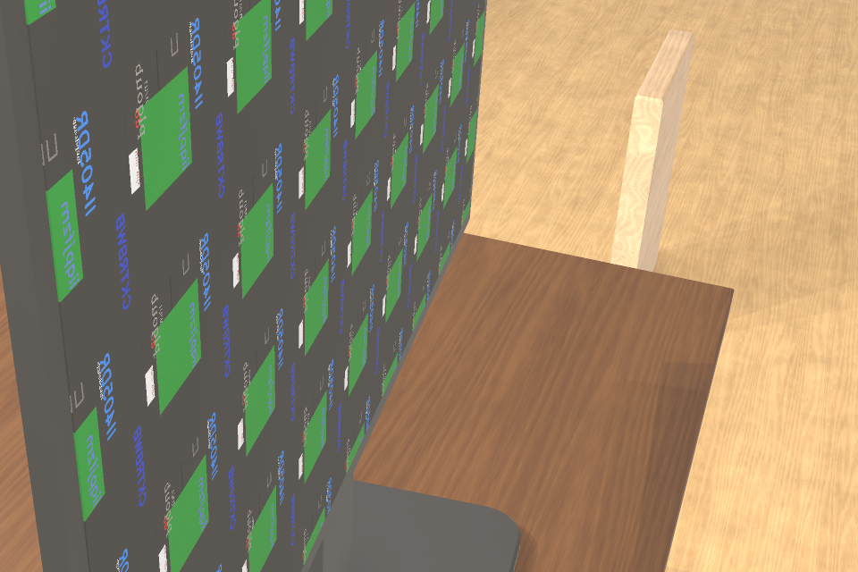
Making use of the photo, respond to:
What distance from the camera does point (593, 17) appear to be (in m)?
3.589

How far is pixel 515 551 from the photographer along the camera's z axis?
0.765 meters

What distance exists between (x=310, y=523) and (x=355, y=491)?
0.736ft

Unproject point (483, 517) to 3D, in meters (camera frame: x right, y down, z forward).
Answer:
(0.034, 0.143, 0.790)

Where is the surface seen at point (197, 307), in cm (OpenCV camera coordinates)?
(-7.0, 0.7, 39.0)

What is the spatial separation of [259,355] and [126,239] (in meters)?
0.137

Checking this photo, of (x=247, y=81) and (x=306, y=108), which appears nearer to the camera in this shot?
(x=247, y=81)

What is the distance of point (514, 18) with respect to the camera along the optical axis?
11.639 feet

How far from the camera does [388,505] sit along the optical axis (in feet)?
2.605

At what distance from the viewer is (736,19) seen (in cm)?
364.2

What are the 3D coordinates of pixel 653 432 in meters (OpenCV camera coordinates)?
(0.156, 0.102, 0.889)

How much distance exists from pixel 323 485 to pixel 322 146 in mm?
178

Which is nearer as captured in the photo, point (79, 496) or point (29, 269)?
point (29, 269)

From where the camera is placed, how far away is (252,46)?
1.308 ft

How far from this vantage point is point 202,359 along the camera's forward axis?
402 millimetres

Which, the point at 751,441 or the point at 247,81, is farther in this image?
the point at 751,441

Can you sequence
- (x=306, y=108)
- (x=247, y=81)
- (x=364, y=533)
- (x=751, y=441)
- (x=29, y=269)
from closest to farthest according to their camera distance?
(x=29, y=269), (x=247, y=81), (x=306, y=108), (x=364, y=533), (x=751, y=441)

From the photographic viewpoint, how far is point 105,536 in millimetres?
349

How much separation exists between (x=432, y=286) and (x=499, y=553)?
6.57 inches

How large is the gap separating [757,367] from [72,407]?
192.6 cm

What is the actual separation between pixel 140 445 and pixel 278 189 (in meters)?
0.121

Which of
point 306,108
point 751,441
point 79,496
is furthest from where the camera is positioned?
point 751,441

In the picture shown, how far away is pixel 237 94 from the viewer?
1.288 feet
